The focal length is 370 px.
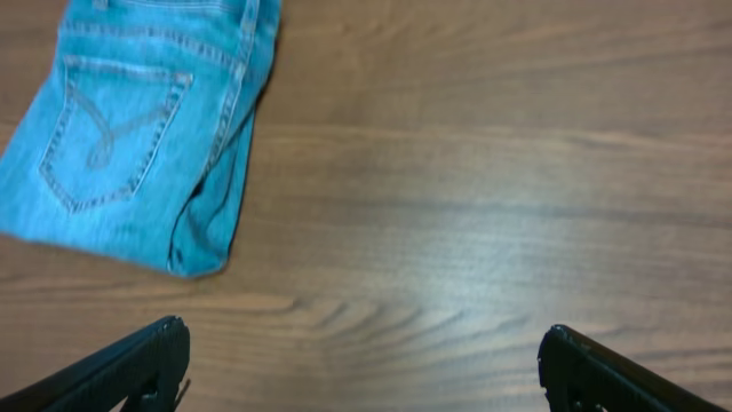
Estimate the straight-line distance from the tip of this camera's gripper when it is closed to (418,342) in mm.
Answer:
209

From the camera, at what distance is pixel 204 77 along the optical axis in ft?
1.074

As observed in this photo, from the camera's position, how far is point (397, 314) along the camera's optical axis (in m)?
0.295

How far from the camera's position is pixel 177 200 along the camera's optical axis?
0.296 metres

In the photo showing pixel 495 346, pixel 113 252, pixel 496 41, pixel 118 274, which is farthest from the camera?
pixel 496 41

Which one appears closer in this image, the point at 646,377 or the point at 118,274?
the point at 646,377

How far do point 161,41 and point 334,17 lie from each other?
0.559 feet

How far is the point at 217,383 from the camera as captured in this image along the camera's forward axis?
0.292 metres

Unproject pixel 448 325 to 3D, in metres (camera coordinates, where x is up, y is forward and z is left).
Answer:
(-0.092, 0.289, -0.064)

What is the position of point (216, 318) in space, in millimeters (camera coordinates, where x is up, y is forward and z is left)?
(-93, 308, 125)

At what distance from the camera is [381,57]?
371 mm

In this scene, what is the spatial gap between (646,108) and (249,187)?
0.363 m

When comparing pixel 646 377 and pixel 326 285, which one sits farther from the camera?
pixel 326 285

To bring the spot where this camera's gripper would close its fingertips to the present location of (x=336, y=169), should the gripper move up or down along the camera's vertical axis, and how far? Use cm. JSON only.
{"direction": "up", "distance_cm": 6.7}

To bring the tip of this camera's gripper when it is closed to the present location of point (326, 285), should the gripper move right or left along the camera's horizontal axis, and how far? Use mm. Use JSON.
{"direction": "left", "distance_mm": 33}

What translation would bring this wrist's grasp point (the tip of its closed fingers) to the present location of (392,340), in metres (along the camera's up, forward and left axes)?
(-0.070, 0.194, -0.021)

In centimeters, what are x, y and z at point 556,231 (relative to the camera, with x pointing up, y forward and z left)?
(-2.0, 30.2, -15.5)

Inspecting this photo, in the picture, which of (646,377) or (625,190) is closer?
(646,377)

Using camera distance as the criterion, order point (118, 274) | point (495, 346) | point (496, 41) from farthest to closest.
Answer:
point (496, 41), point (118, 274), point (495, 346)

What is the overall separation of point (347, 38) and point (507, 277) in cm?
28.0

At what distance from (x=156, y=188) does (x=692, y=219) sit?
1.425 ft

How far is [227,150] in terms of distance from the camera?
330mm

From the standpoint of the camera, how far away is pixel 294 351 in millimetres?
294

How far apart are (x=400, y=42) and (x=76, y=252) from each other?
36.9cm

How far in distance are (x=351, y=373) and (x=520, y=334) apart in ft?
0.435

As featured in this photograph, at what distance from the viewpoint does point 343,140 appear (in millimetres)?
347

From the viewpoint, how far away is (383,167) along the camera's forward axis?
334mm
